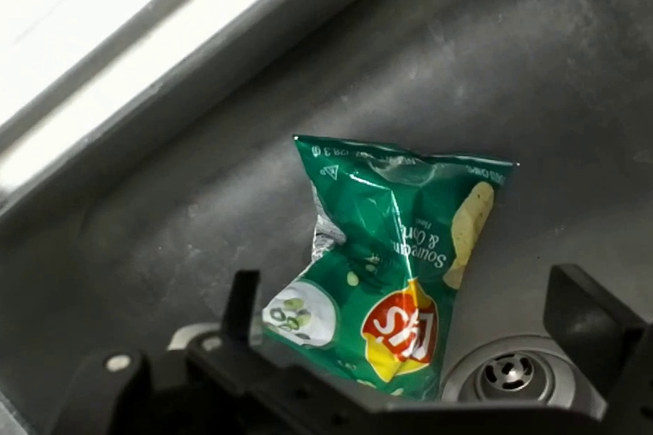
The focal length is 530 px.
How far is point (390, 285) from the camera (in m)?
0.268
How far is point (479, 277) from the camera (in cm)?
33.0
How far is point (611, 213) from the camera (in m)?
0.306
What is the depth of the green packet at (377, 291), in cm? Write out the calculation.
Physical span ~ 12.3 cm
Opposite edges: (360, 382), (404, 150)
Span in pixels = sqrt((404 - 360)**2 + (382 - 150)**2) = 236 px
Distance = focal length * physical span / span in pixels = 530 * 12.3 / 236 = 27.6 cm
